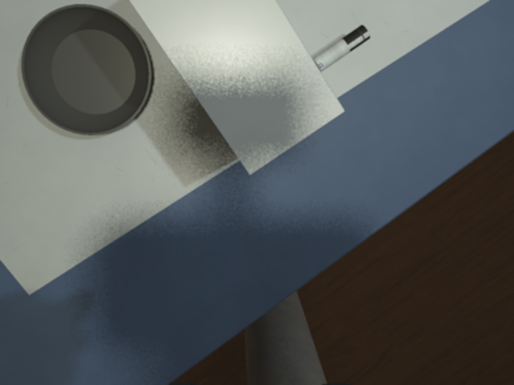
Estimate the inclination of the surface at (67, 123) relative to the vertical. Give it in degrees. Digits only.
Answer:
34
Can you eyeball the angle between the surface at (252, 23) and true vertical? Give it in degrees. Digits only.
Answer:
90
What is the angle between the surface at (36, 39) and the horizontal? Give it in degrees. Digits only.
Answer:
57
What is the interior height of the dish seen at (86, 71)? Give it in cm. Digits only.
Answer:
1.5
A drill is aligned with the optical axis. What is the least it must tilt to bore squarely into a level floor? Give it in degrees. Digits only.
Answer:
12
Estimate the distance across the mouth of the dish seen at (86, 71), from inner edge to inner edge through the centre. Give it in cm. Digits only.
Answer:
7.9
